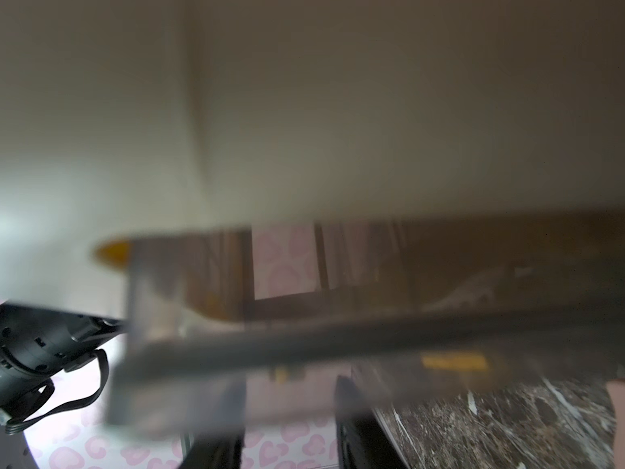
How far away from the viewer does the spot at x=135, y=457 sit (cm)? Round it. Just the number. 59
distance camera the spot at x=489, y=455
Give it in cm. Round it. Just the number. 28
Which is the far one, the spot at x=282, y=433 or the spot at x=552, y=389? spot at x=282, y=433
